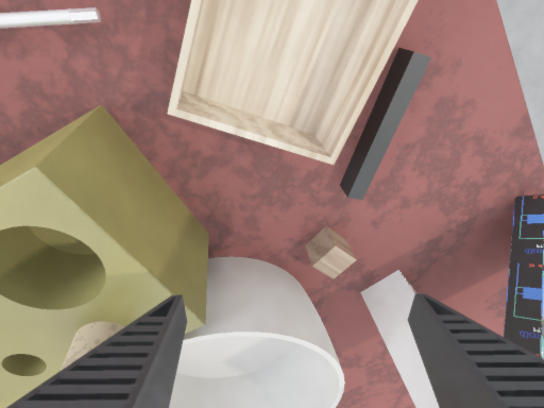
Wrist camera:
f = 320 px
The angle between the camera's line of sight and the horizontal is 56°.
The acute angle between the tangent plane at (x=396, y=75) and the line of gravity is 1°.
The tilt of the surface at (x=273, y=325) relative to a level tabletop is 89°.
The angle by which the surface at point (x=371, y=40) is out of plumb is 0°.
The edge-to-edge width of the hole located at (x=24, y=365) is 18mm.
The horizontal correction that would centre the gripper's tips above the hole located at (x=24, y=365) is 129mm.
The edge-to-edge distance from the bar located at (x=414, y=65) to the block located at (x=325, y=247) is 31mm.
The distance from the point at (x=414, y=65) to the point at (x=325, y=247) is 113mm.
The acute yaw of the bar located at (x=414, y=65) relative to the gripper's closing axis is 74°.
